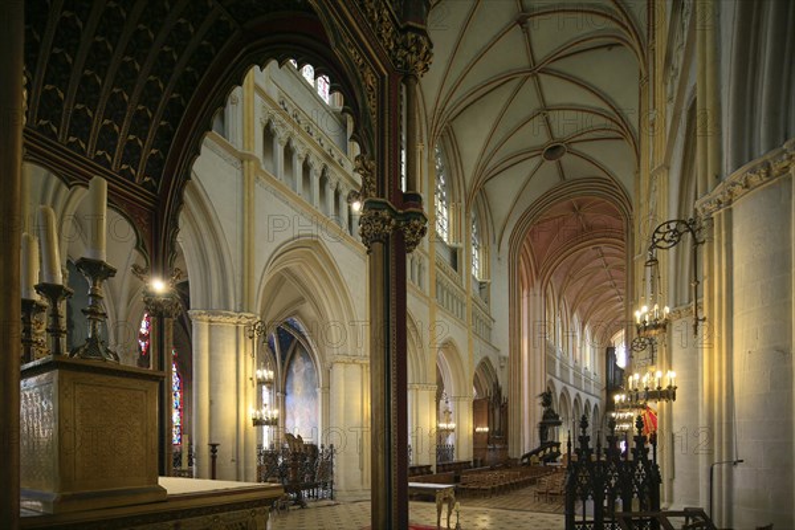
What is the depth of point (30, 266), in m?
4.332
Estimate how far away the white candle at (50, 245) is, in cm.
351.6
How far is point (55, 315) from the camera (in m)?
3.547
